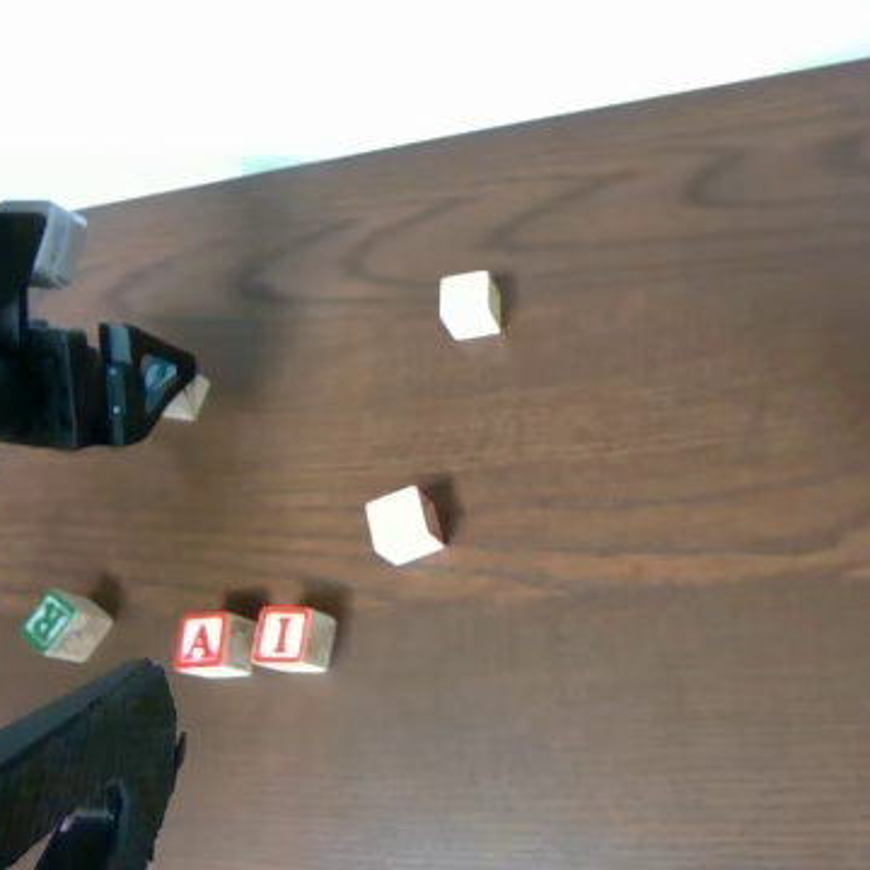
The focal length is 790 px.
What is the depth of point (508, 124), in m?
0.58
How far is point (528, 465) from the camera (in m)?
0.46
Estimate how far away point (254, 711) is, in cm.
43.5
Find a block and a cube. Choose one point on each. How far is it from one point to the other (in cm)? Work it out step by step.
Block: at (296, 629), depth ≈ 41.5 cm
Cube: at (64, 627), depth ≈ 45.1 cm
Difference in the image plane ≈ 14.7 cm
Depth difference = 45.1 − 41.5 = 3.6 cm
Straight-line distance = √(difference in the image plane² + depth difference²) = √(14.7² + 3.6²) = 15.1 cm
